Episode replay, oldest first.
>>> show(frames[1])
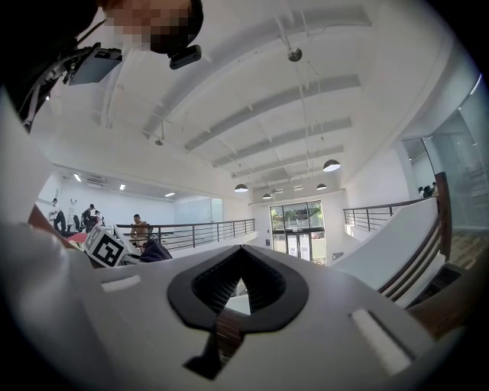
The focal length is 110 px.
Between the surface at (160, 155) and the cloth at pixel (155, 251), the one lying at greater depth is the surface at (160, 155).
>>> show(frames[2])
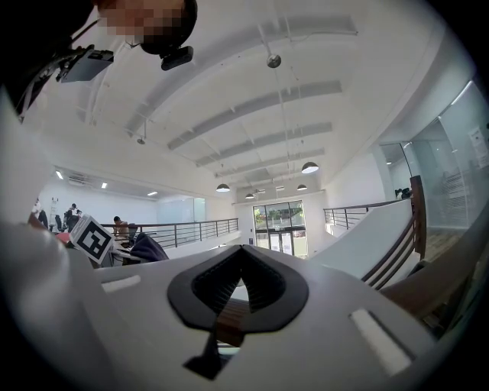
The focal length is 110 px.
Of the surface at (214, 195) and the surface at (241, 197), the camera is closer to the surface at (214, 195).
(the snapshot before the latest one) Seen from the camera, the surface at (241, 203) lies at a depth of 20 feet.
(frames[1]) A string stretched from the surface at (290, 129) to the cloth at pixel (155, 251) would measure 11 feet.
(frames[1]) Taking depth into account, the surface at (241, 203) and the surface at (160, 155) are 15 feet apart.
